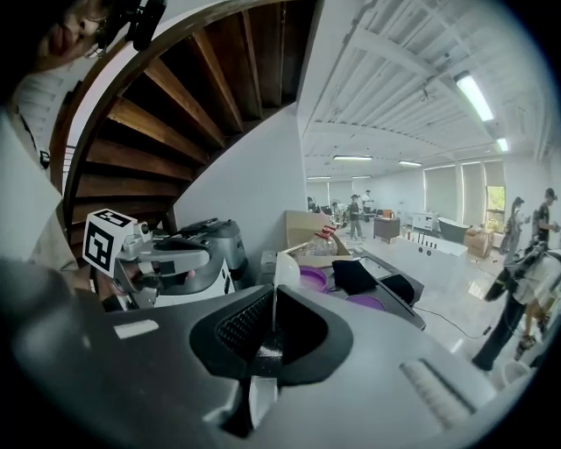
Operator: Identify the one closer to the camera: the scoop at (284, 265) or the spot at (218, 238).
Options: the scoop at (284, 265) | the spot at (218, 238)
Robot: the scoop at (284, 265)
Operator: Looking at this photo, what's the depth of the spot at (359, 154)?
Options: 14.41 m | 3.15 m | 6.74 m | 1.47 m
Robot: 3.15 m
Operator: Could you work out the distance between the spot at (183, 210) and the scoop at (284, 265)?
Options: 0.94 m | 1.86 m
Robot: 1.86 m
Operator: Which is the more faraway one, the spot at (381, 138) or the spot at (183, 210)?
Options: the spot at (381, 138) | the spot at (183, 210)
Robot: the spot at (381, 138)
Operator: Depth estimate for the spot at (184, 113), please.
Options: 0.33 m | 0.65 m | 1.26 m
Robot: 0.65 m
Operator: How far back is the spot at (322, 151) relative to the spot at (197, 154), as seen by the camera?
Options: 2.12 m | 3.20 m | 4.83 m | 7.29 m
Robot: 2.12 m
